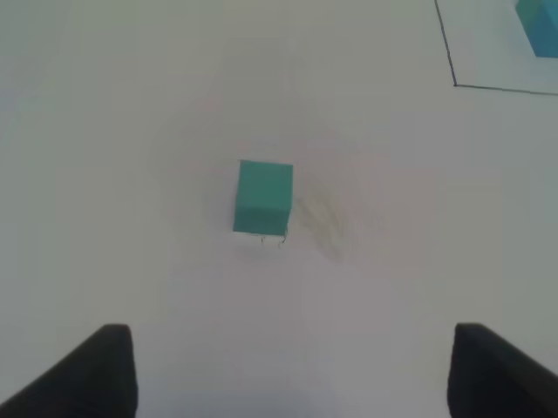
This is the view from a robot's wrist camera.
Suppose the wrist-camera picture is spun 180 degrees. Of the template cube located at (537, 13) or the teal-green cube located at (264, 195), which ends up closer to the image's bottom?
the template cube
Taking image rows numbered from the top, is the row of the template cube located at (537, 13) minus the row of the teal-green cube located at (264, 195) negative or positive?
negative
If someone pokes the right side of the teal-green cube located at (264, 195) from the camera's perspective, does it slide farther or closer with respect to the template cube located at (537, 13)?
farther
In a copy of this image mirrored top-to-bottom, is the teal-green cube located at (264, 195) to the left or right of the template cube located at (537, 13)?
left
